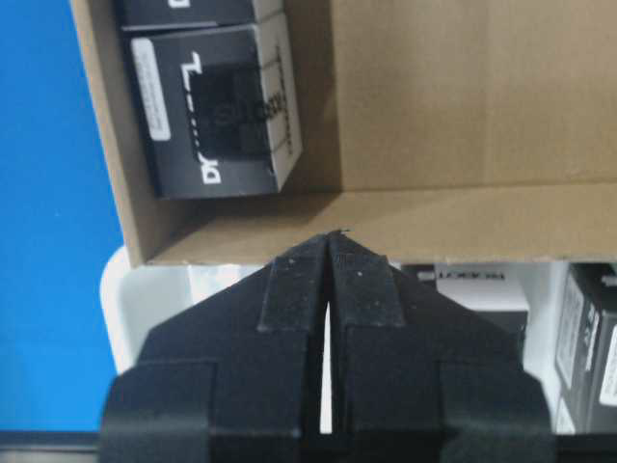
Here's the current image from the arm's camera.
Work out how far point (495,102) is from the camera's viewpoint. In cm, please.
25.4
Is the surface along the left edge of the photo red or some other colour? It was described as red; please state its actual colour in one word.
Blue
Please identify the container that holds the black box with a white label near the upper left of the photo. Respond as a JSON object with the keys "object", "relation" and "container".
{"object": "black box with a white label", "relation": "in", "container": "cardboard box"}
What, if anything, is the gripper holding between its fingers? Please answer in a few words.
Nothing is visibly held.
